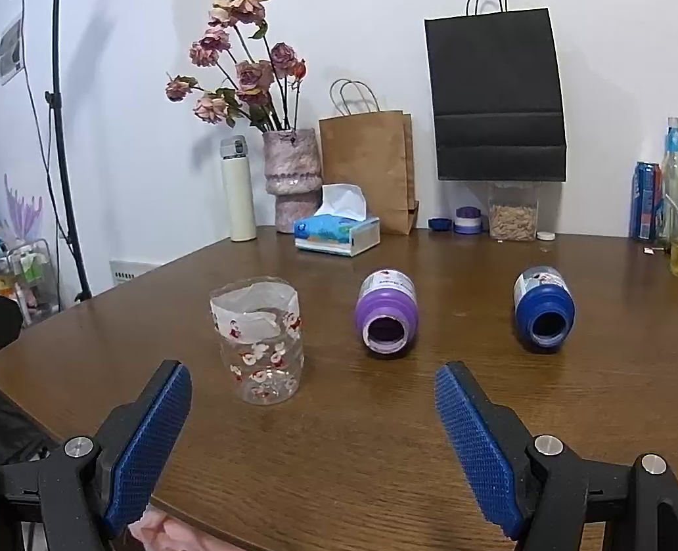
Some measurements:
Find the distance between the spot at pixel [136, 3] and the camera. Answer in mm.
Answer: 1006 mm
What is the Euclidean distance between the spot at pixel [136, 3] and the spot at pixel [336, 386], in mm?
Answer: 1377 mm
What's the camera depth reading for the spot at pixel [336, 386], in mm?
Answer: 352 mm
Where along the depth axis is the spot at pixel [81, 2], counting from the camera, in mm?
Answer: 1086 mm
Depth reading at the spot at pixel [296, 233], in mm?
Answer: 777 mm
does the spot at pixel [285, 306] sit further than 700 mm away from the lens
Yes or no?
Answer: no
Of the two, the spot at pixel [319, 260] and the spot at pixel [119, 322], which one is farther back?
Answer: the spot at pixel [319, 260]
